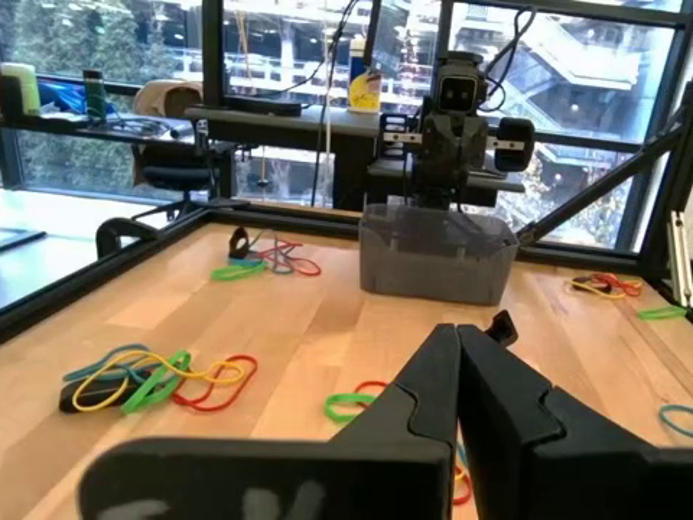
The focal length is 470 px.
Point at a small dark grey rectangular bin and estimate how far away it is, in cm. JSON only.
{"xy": [439, 254], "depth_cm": 55.2}
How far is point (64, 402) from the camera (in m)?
0.33
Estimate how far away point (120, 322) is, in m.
0.45
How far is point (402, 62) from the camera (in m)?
2.18
